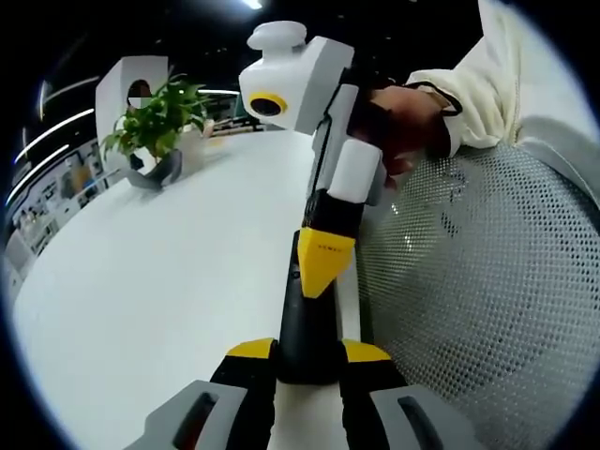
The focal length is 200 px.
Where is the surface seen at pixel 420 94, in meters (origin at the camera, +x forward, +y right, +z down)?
(0.099, 0.081, -0.106)

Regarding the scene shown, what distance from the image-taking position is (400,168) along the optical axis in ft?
0.44

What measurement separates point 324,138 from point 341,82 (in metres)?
0.05

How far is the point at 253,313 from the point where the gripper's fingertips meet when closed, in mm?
46

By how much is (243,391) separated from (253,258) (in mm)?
148

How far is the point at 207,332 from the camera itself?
0.13 meters

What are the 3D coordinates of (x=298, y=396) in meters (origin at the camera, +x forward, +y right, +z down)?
(0.093, -0.007, 0.095)

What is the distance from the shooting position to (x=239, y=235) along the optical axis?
0.734 feet

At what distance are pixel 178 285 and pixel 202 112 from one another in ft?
1.94

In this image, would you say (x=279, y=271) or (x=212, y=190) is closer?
(x=279, y=271)

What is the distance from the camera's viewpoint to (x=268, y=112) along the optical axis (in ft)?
0.40

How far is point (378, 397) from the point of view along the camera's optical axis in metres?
0.05

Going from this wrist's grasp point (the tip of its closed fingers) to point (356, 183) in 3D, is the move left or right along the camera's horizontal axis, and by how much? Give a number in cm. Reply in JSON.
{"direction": "right", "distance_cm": 2.6}

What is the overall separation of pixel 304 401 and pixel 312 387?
0.01 m

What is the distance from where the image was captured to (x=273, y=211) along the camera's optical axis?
10.53 inches

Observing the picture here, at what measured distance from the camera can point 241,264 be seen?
18.6 cm

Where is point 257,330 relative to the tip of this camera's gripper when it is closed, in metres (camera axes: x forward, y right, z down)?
(0.007, -0.036, 0.016)

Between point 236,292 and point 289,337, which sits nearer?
point 289,337

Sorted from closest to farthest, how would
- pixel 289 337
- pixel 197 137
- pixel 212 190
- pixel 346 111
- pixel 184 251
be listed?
pixel 346 111, pixel 289 337, pixel 184 251, pixel 212 190, pixel 197 137

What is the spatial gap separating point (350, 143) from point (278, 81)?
0.208 ft

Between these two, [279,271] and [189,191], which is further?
[189,191]

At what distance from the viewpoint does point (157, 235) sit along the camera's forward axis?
0.23 meters

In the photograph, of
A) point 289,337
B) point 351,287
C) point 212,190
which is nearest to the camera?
point 289,337

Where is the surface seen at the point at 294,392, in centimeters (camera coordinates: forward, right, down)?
(9.5, -0.9, 9.4)

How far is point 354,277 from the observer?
168 millimetres

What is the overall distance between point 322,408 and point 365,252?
164mm

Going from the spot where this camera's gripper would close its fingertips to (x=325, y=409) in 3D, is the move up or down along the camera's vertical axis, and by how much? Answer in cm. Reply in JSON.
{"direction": "down", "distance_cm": 5.0}
